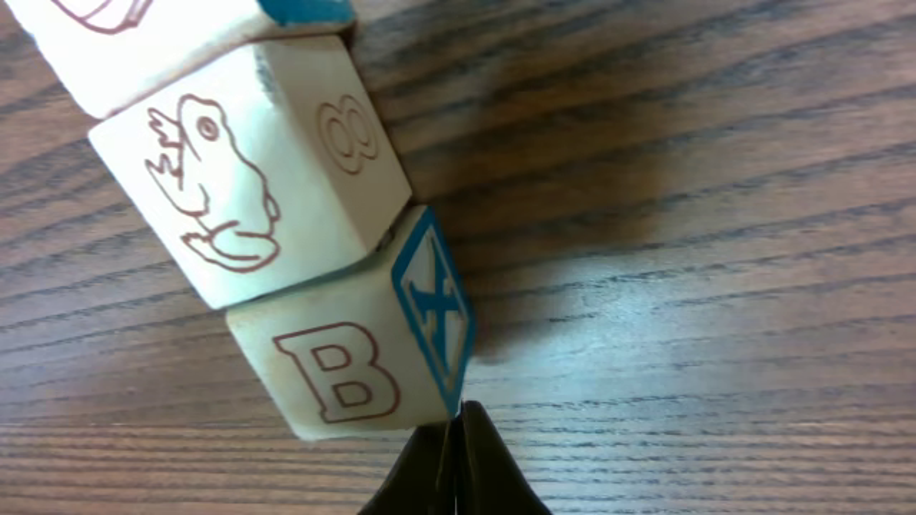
| the block at (249, 158) width across | 0.038 m |
